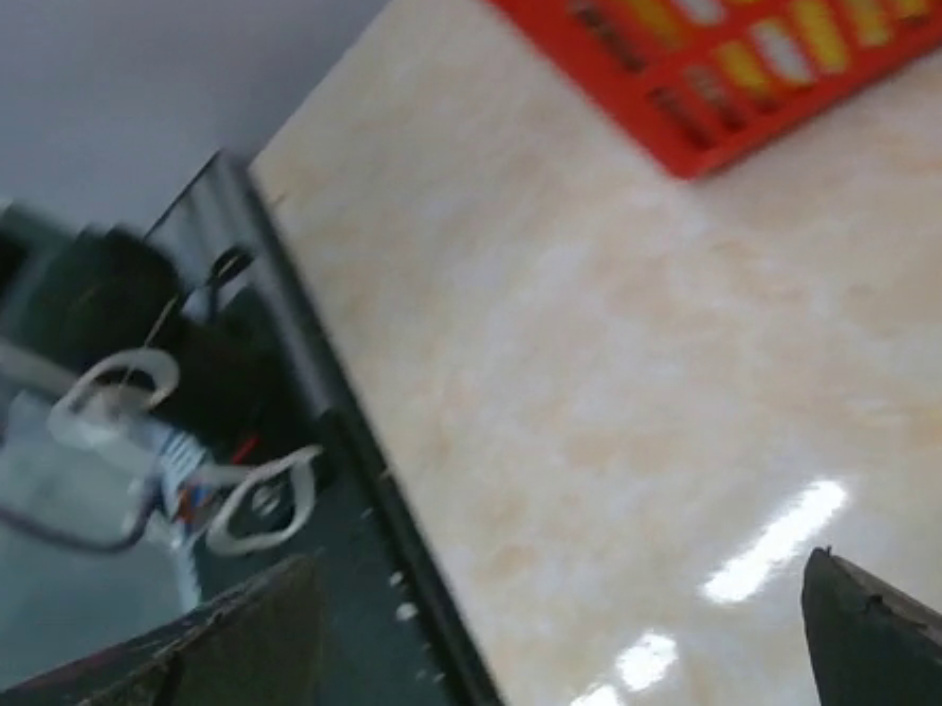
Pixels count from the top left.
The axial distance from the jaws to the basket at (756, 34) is 8.7 in.
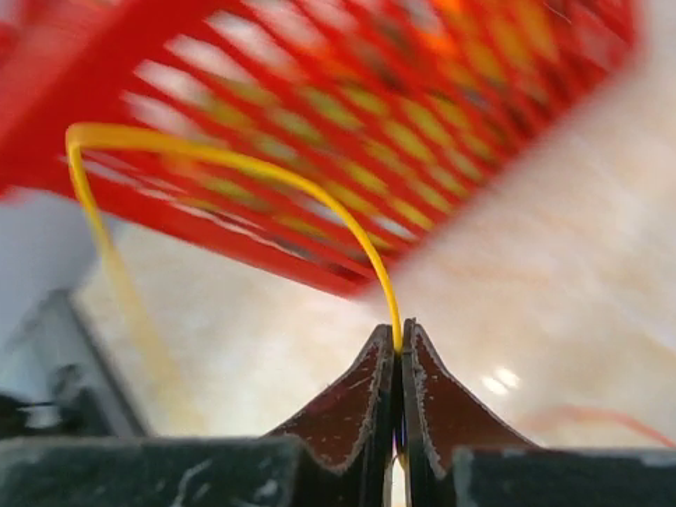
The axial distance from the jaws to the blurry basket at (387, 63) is 6.2 in.
